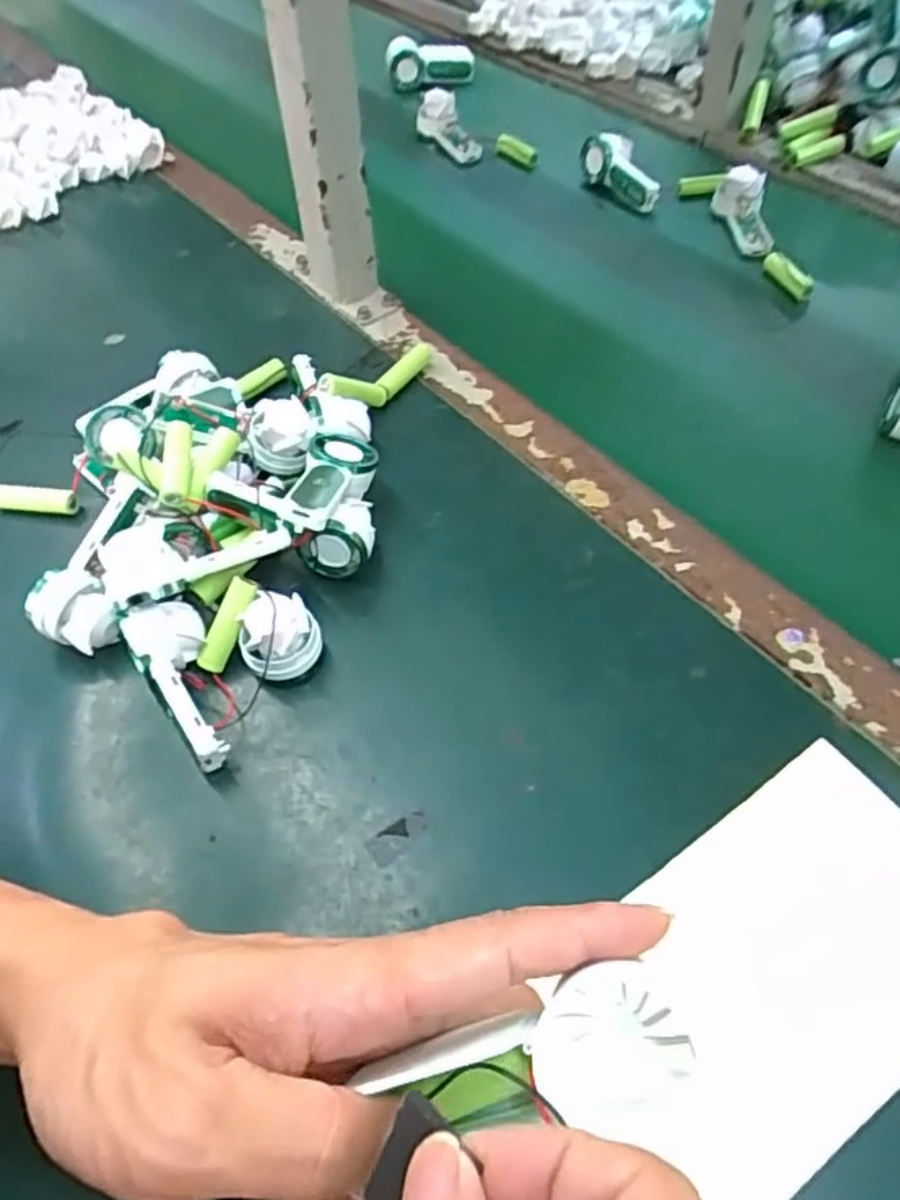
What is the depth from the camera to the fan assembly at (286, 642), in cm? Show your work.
Edge pixels: (280, 593), (280, 683)
True span across the view ≈ 4.6 cm
Span in pixels = 683 − 593 = 90 px
Focal length ≈ 780 px
Depth = focal length × true span / span in pixels = 780 × 4.6 / 90 = 39.9 cm
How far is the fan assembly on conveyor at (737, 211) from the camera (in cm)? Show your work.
Edge pixels: (740, 165), (750, 259)
True span across the view ≈ 7.5 cm
Span in pixels = √((750 − 740)² + (259 − 165)²) = 95 px
Depth = focal length × true span / span in pixels = 780 × 7.5 / 95 = 61.6 cm
